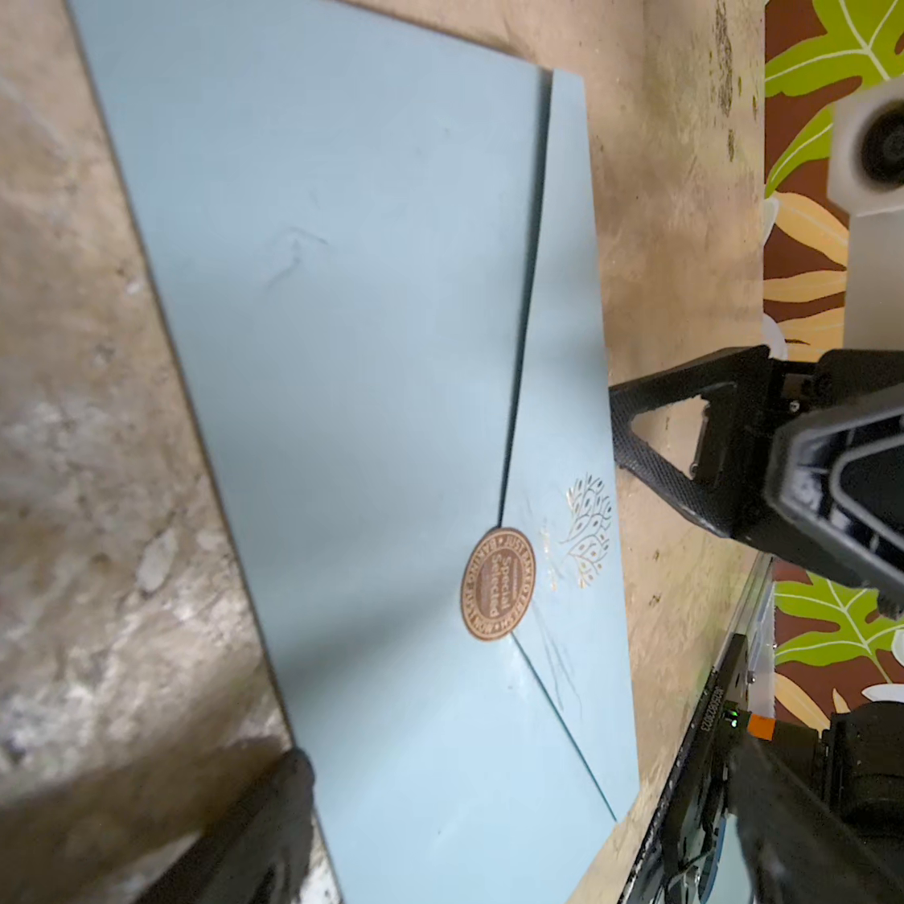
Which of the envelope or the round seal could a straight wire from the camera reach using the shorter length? the envelope
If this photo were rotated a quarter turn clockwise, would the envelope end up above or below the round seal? above
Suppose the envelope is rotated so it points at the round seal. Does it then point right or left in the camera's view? right
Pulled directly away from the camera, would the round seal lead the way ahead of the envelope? yes
